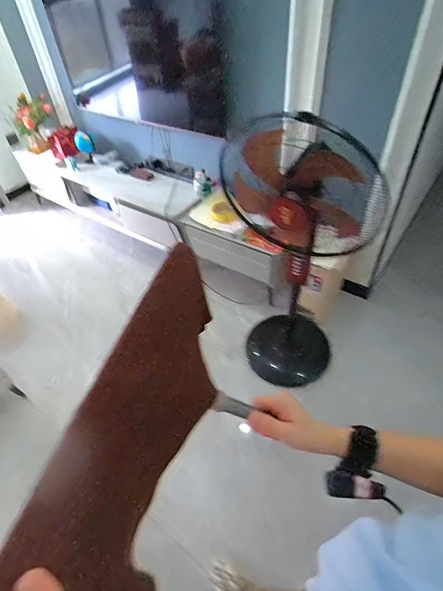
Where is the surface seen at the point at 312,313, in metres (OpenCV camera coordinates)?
(0.450, 0.089, 1.684)

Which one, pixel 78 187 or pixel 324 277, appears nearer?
pixel 324 277

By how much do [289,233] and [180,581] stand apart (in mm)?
1175

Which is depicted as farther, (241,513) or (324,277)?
(324,277)

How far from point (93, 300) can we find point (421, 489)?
1.90 meters

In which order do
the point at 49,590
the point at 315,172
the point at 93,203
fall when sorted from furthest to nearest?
1. the point at 93,203
2. the point at 315,172
3. the point at 49,590

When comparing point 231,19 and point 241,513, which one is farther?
point 231,19

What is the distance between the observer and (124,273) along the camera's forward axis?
2.05 m

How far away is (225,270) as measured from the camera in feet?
6.27

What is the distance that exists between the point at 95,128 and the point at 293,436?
7.944ft

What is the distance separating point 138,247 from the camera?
7.382 ft

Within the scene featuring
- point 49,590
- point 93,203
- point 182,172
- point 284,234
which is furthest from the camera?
point 93,203

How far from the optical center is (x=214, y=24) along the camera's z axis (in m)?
1.76

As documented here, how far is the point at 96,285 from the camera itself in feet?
6.72

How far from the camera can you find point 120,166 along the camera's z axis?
2183 mm

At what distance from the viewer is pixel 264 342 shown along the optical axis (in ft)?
5.68

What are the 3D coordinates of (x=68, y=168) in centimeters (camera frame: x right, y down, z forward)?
(-100.3, -82.8, 222.5)

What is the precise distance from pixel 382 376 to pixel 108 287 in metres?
1.53

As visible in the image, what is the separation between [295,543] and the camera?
3.617 ft

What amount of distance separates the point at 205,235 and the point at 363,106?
1.23m

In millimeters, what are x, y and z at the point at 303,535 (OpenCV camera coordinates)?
(266, 780, 1105)

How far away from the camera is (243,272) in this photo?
1838mm

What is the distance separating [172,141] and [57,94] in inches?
35.73
